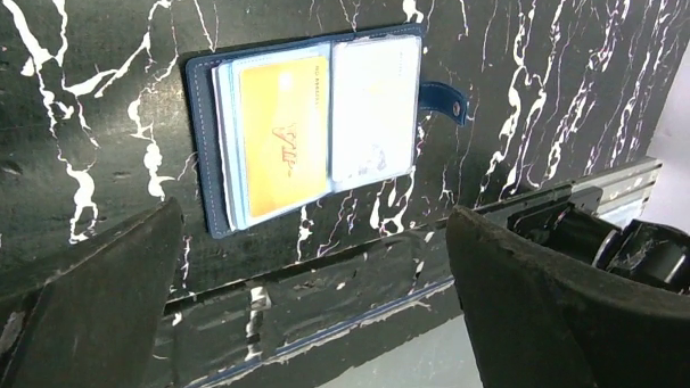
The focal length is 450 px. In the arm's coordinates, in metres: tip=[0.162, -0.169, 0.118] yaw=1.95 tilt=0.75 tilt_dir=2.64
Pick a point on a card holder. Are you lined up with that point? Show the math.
Card holder: at (307, 133)
Where the gripper would land if lowered vertically: (198, 126)
Error right in the picture ≈ 0.061 m
Error up in the picture ≈ -0.016 m
Picture right, in the arm's axes = (cos(yaw), sin(yaw)) = (cos(1.95), sin(1.95)) = (-0.370, 0.929)
Picture up, in the arm's axes = (-sin(yaw), cos(yaw)) = (-0.929, -0.370)
Move = error right · picture right + error up · picture up = 0.061 · (-0.370, 0.929) + (-0.016) · (-0.929, -0.370) = (-0.008, 0.063) m
New position = tip + move = (0.162, -0.169) + (-0.008, 0.063) = (0.154, -0.106) m
Length of the move = √((-0.008)² + 0.063²) = 0.064 m
Lined up (within 0.02 m)? 0.064 ≥ 0.02, so no
